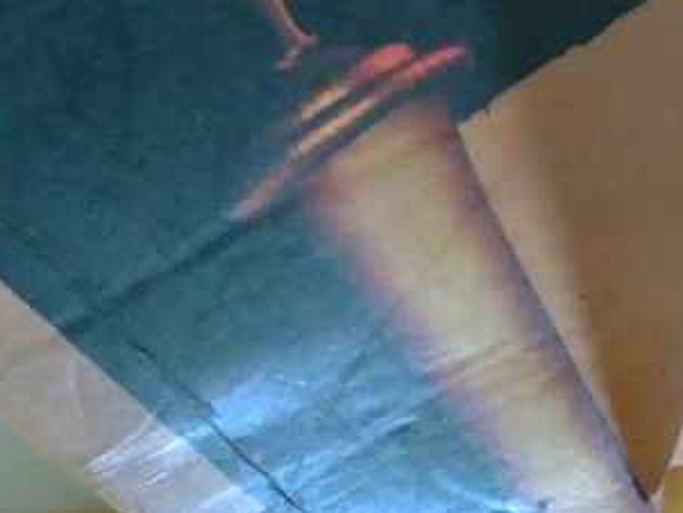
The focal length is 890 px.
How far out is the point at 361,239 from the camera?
0.215 feet

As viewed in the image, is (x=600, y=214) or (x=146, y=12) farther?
(x=600, y=214)

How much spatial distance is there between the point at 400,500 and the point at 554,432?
0.02 metres

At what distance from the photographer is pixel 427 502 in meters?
0.09

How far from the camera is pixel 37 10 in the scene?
0.05 metres

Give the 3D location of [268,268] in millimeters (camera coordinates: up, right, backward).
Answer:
(-1, -5, -64)

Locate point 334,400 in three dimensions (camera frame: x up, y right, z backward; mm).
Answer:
(-12, 0, -74)

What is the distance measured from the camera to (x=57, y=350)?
0.208ft

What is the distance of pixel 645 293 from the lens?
7.8 centimetres

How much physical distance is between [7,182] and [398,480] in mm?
46

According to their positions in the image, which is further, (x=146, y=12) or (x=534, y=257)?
(x=534, y=257)

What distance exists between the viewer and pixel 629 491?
95 mm

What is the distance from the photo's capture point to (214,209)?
5.9 centimetres

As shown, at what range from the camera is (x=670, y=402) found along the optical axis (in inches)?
3.47

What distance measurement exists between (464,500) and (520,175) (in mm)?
37

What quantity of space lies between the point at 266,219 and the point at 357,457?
0.03 metres

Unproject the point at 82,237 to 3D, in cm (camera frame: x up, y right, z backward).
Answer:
(0.1, -1.6, -5.8)

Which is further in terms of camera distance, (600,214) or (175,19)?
(600,214)

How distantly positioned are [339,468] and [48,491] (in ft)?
0.08

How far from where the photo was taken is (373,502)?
83 millimetres
